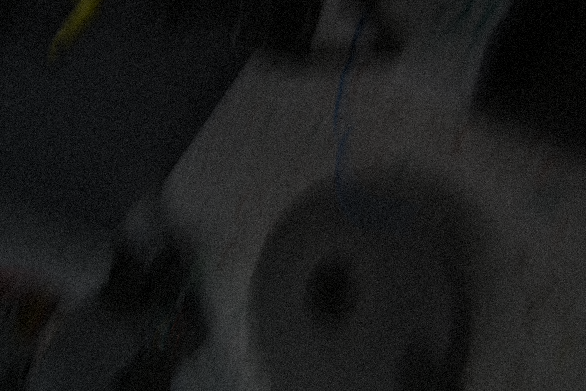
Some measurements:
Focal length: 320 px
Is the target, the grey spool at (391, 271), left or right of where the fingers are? Pretty sure it's right.
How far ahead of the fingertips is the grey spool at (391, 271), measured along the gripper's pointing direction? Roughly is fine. About 14cm along the axis.
